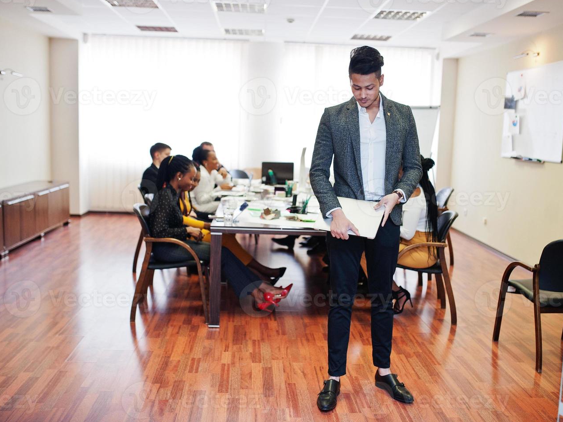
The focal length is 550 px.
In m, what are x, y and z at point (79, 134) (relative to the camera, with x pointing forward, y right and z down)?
(8.40, -3.04, -1.15)

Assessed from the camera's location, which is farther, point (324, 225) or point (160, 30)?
point (160, 30)

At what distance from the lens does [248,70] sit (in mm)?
8901

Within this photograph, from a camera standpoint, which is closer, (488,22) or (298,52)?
(488,22)

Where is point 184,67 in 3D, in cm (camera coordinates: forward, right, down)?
(884, -154, -228)

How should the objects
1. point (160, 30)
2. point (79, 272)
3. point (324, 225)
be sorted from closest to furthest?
1. point (324, 225)
2. point (79, 272)
3. point (160, 30)

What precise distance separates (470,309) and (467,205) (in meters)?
3.67

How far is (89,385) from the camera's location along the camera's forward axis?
9.69 feet

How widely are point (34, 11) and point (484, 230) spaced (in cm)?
605

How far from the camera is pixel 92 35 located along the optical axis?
8677 mm

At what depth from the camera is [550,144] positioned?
224 inches

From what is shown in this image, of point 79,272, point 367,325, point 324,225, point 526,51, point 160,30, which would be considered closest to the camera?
point 324,225

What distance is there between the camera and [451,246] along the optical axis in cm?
590

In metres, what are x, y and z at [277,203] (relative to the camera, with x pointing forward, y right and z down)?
(5.01, -0.03, -0.06)

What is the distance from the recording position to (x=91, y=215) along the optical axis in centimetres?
883

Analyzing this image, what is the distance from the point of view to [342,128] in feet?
8.67

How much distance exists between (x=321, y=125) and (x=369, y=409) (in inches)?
56.3

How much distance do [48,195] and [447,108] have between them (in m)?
5.90

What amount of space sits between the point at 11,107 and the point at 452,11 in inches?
213

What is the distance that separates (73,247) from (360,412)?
4.70 meters

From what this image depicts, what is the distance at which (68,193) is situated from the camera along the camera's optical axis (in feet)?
25.7

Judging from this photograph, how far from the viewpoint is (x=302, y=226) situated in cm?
385
